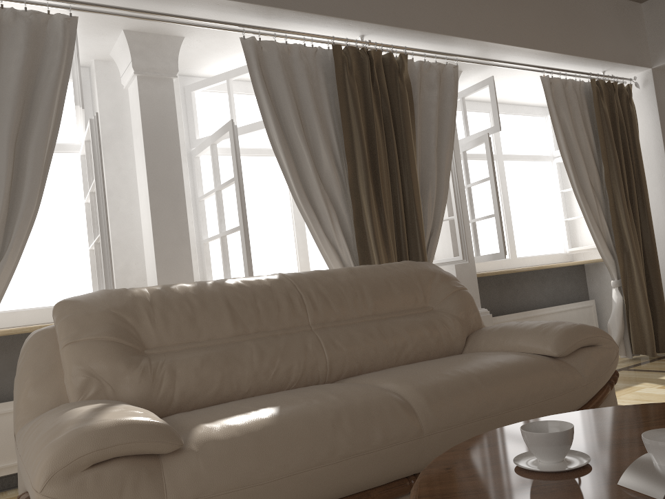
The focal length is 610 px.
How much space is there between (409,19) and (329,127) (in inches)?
33.9

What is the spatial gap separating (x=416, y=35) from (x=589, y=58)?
1.63m

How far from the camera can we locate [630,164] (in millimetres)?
4880

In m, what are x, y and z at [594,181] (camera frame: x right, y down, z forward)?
(2.04, -0.53, 4.74)

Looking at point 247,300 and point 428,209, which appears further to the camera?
point 428,209

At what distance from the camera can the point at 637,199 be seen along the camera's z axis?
193 inches

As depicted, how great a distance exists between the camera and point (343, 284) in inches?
102

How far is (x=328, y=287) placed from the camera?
254 centimetres

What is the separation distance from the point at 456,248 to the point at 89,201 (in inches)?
96.9

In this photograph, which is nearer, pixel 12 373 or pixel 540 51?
pixel 12 373

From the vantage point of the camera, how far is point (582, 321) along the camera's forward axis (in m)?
5.40

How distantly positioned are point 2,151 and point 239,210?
1.18 m

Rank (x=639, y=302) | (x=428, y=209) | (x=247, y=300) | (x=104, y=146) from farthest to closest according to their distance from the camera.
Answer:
1. (x=639, y=302)
2. (x=428, y=209)
3. (x=104, y=146)
4. (x=247, y=300)

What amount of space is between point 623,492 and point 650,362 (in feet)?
12.9

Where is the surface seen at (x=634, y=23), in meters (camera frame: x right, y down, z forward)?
(2.46, -1.84, 4.97)

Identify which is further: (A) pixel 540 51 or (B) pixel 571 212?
(B) pixel 571 212

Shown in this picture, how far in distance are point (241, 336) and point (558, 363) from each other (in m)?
1.18

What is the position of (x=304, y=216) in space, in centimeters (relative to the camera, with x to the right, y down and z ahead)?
(-15, -18, 338)

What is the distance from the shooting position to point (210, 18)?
3241mm

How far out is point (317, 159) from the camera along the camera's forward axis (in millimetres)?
3468

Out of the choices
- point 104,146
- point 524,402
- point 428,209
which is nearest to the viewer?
point 524,402

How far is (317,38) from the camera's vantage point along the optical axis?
365 cm

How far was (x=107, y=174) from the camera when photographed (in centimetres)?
353
